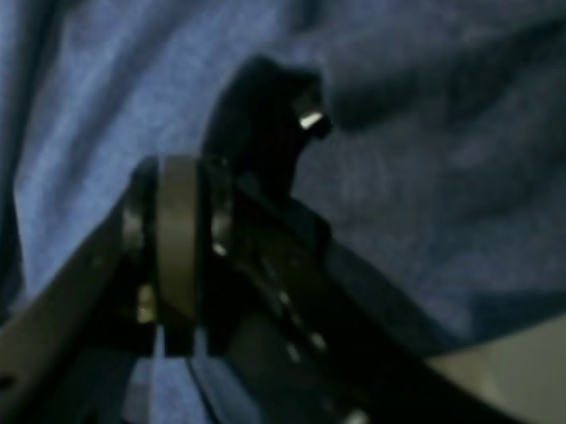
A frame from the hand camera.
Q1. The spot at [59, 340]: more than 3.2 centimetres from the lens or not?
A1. Yes

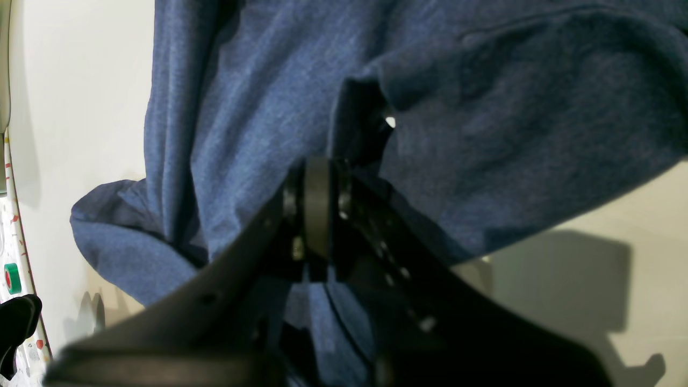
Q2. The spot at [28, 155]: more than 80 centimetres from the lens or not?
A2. No

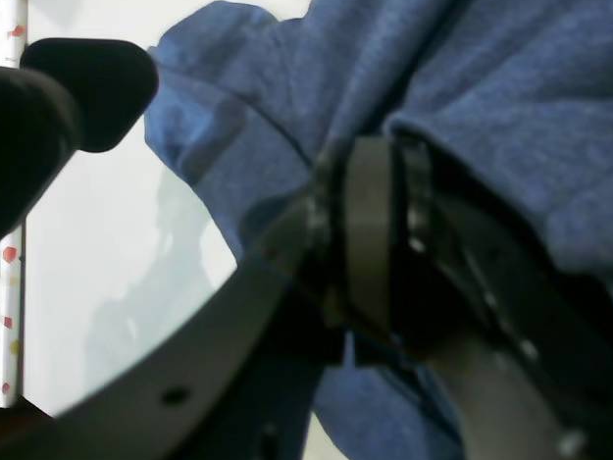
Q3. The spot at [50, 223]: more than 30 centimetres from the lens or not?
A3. Yes

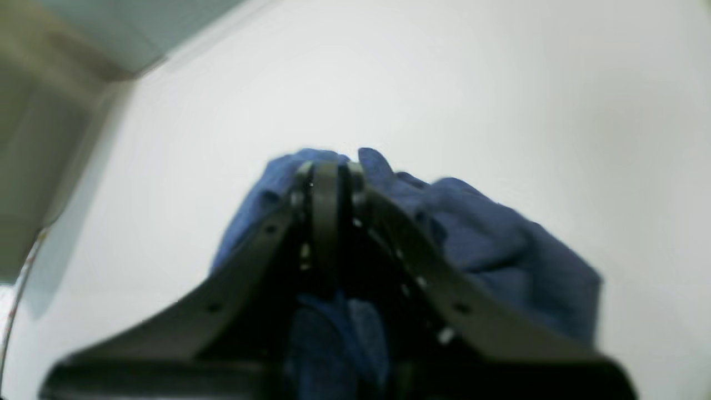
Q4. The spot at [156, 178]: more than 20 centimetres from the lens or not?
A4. Yes

